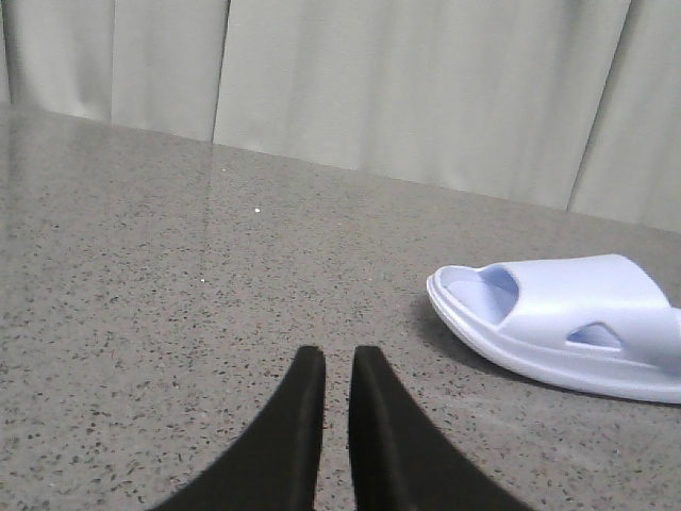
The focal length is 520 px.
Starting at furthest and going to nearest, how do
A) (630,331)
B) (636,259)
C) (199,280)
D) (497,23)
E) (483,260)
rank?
(497,23) → (636,259) → (483,260) → (199,280) → (630,331)

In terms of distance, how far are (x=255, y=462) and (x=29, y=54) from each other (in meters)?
0.678

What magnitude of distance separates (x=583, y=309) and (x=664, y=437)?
74 millimetres

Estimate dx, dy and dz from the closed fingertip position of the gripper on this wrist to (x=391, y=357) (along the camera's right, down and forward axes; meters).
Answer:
(0.028, 0.035, 0.173)

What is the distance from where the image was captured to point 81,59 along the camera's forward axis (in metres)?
0.600

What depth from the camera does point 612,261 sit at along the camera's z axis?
336mm

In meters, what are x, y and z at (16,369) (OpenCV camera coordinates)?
(-0.139, 0.058, 0.226)

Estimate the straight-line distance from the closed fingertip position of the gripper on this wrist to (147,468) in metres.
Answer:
0.118

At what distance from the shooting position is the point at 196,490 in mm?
63

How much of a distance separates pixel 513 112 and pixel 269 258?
14.95 inches

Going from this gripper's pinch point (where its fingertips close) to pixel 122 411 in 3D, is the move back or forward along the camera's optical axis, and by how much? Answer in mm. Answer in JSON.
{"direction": "forward", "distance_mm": 100}

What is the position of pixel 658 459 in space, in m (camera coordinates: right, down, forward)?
(0.154, 0.109, 0.256)

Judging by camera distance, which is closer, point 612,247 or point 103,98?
point 612,247

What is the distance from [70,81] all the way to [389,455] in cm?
65.8

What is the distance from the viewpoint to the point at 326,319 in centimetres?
31.2

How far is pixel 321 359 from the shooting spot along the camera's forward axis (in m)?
0.104

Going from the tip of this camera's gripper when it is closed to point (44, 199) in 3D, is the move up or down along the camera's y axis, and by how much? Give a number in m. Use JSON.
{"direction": "up", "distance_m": 0.059}

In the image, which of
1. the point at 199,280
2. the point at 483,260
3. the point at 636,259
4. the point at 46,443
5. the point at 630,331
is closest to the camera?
the point at 46,443

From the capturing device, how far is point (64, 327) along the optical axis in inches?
10.17

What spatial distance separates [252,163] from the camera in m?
0.579

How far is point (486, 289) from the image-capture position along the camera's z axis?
0.339 m

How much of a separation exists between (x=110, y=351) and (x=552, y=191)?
54.8 cm

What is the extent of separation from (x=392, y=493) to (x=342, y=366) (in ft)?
0.695

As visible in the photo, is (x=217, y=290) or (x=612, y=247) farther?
(x=612, y=247)

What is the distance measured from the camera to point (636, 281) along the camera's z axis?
314 mm

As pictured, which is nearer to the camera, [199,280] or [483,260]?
[199,280]

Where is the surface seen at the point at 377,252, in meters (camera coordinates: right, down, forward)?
(0.029, 0.015, 0.416)
